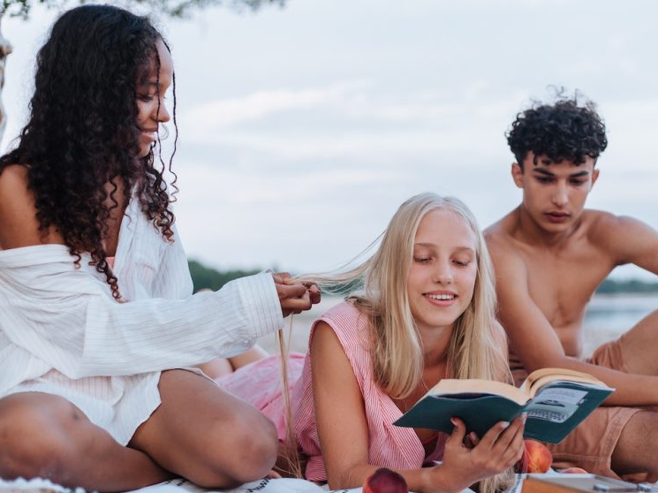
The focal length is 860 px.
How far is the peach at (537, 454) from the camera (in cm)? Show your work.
Edge pixels: (534, 440), (534, 473)
Actual span ≈ 14.3 cm
Span in the image = 473 - 440 = 33 px
Distance from the camera = focal length × actual span / span in the image = 860 × 14.3 / 33 = 372.7 cm
